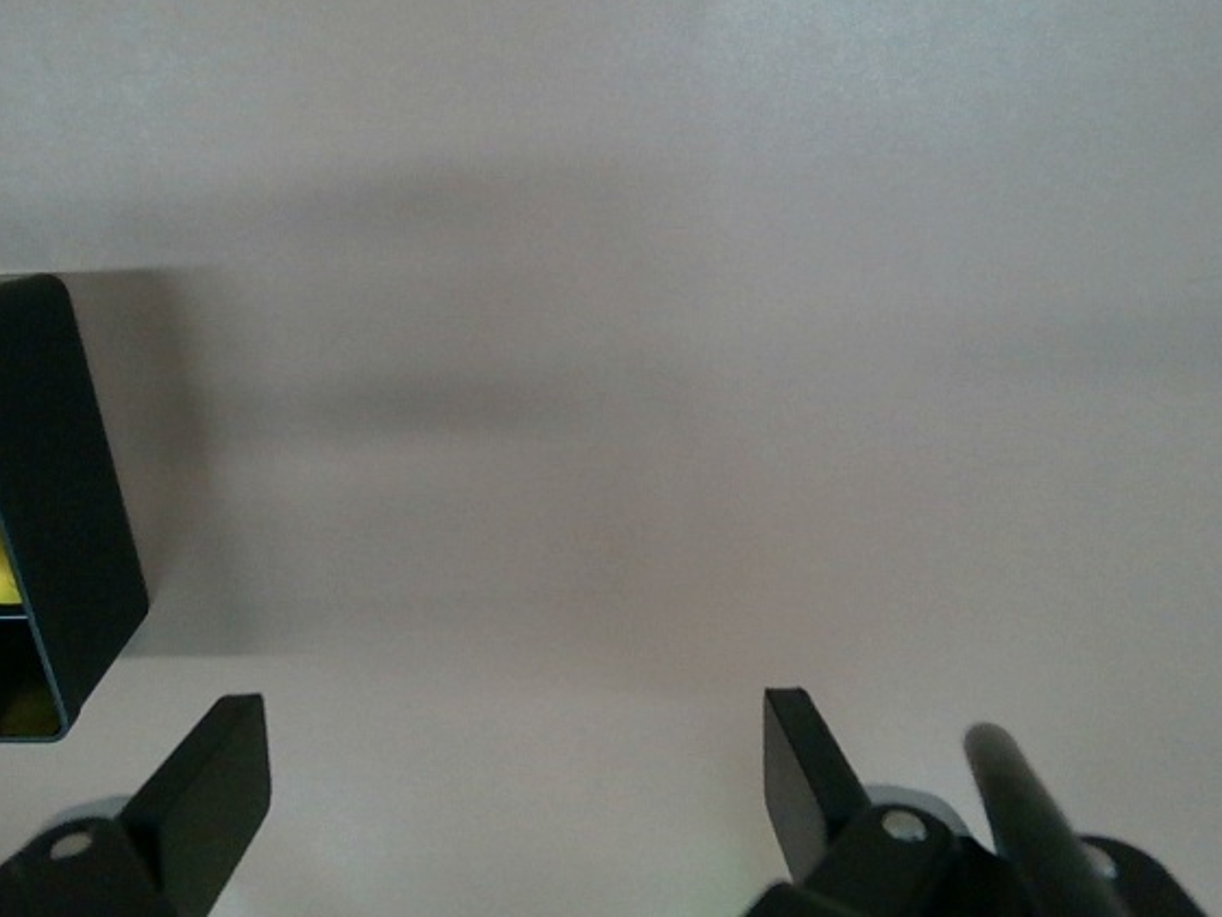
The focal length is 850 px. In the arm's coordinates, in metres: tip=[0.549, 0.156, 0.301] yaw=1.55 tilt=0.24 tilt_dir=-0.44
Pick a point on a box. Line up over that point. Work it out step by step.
Box: pixel (31, 502)
Where the gripper would land: (600, 321)
Error right in the image: about -0.285 m
Error up in the image: about -0.075 m
Image right, in the arm's axes = (cos(yaw), sin(yaw)) = (cos(1.55), sin(1.55)) = (0.021, 1.000)
Image up, in the arm's axes = (-sin(yaw), cos(yaw)) = (-1.000, 0.021)
Move = error right * image right + error up * image up = -0.285 * (0.021, 1.000) + (-0.075) * (-1.000, 0.021) = (0.069, -0.287) m
Target = tip + move = (0.549, 0.156) + (0.069, -0.287) = (0.618, -0.131) m
Distance to move = sqrt(0.069^2 + (-0.287)^2) = 0.295 m
Already lined up (within 0.02 m)? 0.295 >= 0.02, so no
